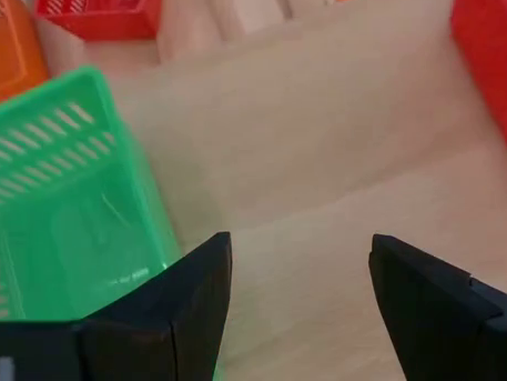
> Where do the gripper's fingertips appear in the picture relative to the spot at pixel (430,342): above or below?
Above
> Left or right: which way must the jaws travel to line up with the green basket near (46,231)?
Left
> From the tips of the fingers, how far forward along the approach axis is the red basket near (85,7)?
Approx. 338 millimetres
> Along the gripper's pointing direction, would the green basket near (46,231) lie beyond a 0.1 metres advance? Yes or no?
No
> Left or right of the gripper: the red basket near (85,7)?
Left
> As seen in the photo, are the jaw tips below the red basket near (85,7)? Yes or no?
Yes
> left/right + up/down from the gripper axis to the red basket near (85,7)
Left 214 millimetres, then up 99 millimetres
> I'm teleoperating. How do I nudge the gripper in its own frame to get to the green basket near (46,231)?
Left 134 millimetres, then down 38 millimetres, then forward 78 millimetres
